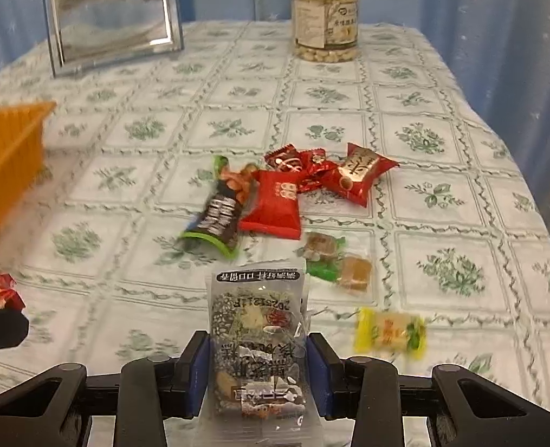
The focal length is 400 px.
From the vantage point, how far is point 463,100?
466 millimetres

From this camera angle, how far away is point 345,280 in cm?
26.8

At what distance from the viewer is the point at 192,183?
0.36 meters

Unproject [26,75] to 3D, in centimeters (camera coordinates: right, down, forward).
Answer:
(-45.6, -28.3, 61.3)

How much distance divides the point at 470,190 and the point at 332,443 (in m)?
0.27

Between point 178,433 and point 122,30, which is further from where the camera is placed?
point 122,30

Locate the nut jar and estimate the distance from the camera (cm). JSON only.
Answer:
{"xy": [325, 14], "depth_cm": 51.1}

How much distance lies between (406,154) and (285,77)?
215 mm

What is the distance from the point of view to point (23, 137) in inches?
12.85

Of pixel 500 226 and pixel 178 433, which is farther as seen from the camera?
pixel 500 226

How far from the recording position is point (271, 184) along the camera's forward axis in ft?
1.04

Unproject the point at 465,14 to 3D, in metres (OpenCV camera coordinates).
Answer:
(0.431, -0.473, 0.752)

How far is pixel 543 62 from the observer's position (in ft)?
2.28

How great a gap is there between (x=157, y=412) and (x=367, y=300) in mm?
216

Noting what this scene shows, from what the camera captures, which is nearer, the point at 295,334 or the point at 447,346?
the point at 295,334

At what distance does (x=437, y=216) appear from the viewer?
32.4cm

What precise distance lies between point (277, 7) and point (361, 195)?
61.6cm

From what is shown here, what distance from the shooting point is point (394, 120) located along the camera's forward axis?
1.393 feet

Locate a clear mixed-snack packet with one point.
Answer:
(259, 342)
